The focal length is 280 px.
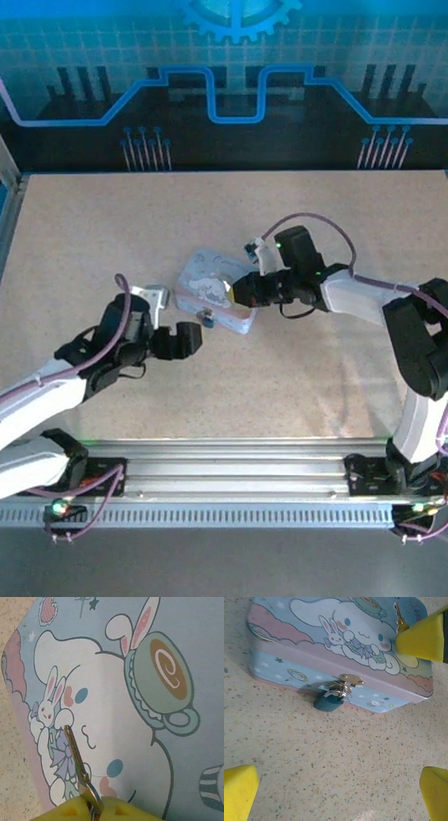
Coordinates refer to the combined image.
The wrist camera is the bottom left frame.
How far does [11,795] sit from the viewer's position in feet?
0.879

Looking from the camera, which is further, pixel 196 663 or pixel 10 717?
pixel 10 717

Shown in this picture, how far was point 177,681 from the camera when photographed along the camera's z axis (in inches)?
3.51

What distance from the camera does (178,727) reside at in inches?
3.39

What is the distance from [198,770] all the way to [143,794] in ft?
0.067

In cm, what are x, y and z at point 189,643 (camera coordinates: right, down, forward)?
(2.4, -2.0, 8.9)

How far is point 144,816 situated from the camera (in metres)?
0.077

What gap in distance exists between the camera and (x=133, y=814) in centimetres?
7.8

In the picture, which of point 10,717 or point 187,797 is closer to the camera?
point 187,797

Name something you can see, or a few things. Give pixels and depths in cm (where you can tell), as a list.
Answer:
- key [77,762]
- box lid [220,677]: 8.1 cm

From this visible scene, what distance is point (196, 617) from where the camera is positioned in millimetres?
89

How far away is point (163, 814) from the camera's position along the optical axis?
0.084m

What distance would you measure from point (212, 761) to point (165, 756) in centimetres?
1.5

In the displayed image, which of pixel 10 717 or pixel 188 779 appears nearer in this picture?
pixel 188 779

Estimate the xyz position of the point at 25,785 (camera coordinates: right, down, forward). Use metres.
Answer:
(-0.081, 0.071, 0.257)

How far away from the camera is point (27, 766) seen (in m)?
0.259

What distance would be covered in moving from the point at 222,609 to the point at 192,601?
0.011m
